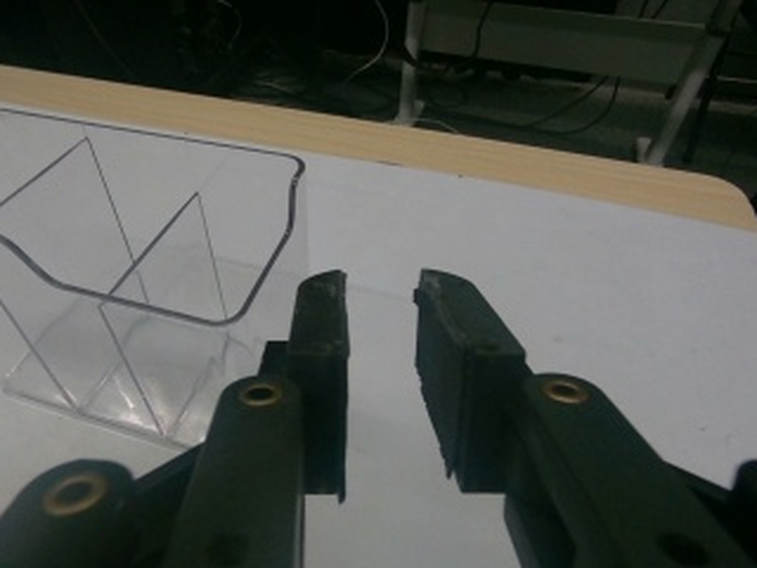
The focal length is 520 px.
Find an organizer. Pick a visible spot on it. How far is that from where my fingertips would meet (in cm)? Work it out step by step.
Where the fingertips would meet: at (375, 313), depth ≈ 11.2 cm
Organizer: at (65, 226), depth ≈ 21.2 cm
Ahead = object depth − fingertip depth = 21.2 − 11.2 = 10.0 cm
Right of the fingertips ≈ -12.1 cm
Down from the fingertips ≈ -3.0 cm
Distance = √(ahead² + right² + down²) = √(10.0² + (-12.1)² + (-3.0)²) = 16.0 cm
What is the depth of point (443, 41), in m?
1.454
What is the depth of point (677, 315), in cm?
25.3
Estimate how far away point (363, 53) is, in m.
1.711
